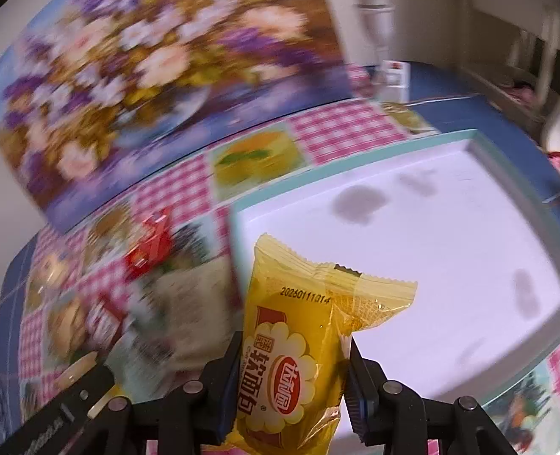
- Would you say the spot at column 195, row 392 sits under 0.04 m away from the camera? (Y/N)
= N
- State how much farther from the camera the spot at column 456, row 244 is than the spot at column 486, row 282. Report lengths in metres. Digits only.
= 0.027
- Estimate the distance that separates the spot at column 456, row 244 and the spot at column 145, row 292. Report lengths in metres. Digits only.
= 0.312
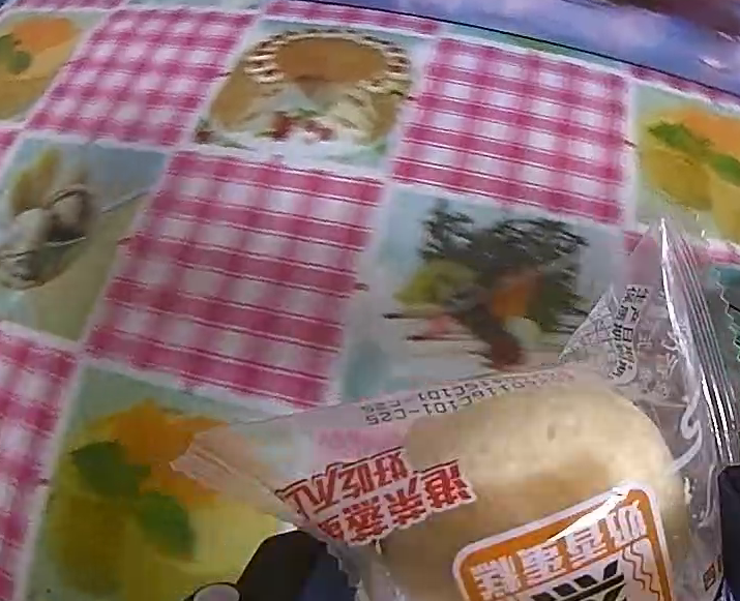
- Would you say the spot at column 145, row 529 sits under 0.1 m away from the camera? (Y/N)
= N
- Estimate the distance that separates the spot at column 252, row 314 and the spot at column 610, row 162. Report lengths in metres. Digits only.
= 0.207
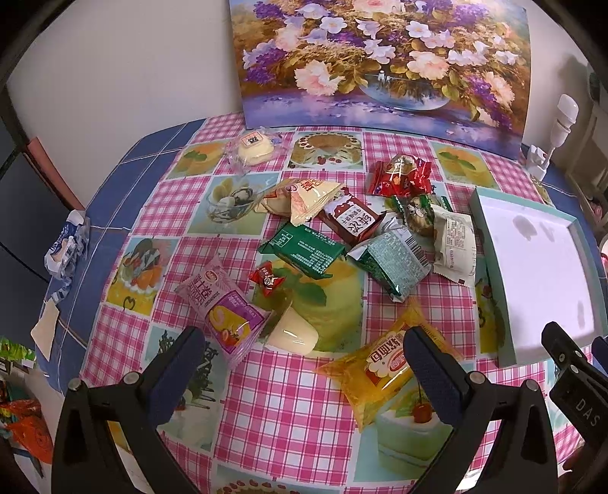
- Would you say the spot at column 426, row 99 sits under 0.13 m away from the camera? (Y/N)
= N
- Estimate the distance that separates the spot at column 211, row 420 and the spot at column 151, row 154. Report lengths in metres. Digits only.
= 0.594
